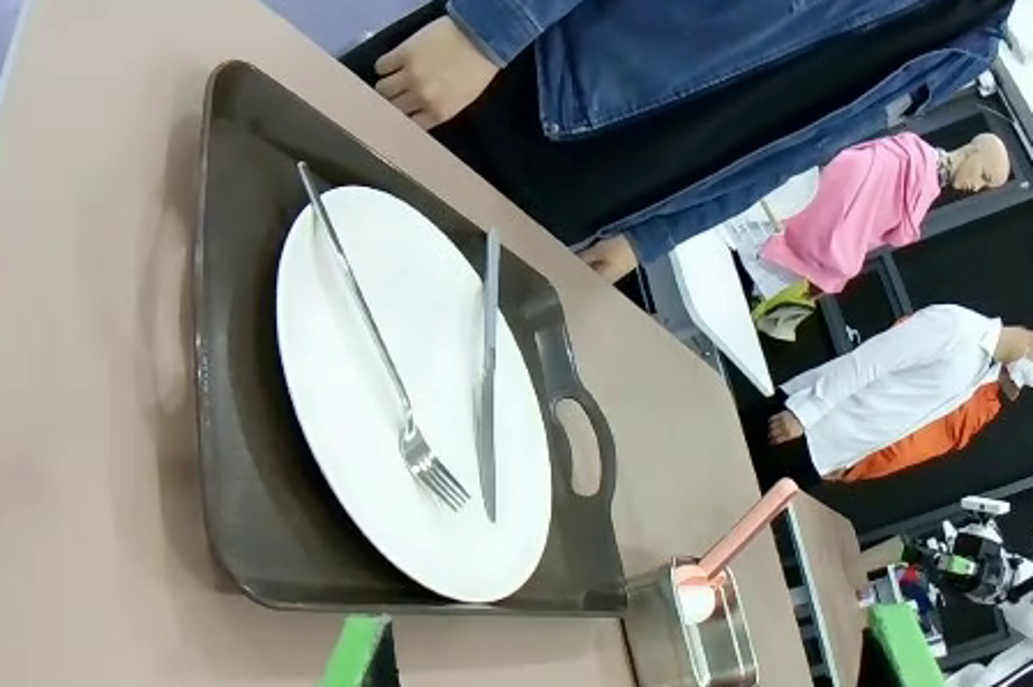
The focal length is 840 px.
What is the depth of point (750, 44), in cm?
70.2
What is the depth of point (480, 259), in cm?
59.9
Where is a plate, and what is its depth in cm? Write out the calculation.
Position in the image: (379, 409)
Edge pixels: (331, 190), (494, 599)
Span in the image = √((494 - 331)² + (599 - 190)²) = 440 px
Real span ≈ 24.8 cm
Depth = focal length · real span / span in the image = 840 · 24.8 / 440 = 47.3 cm
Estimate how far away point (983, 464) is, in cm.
436.9
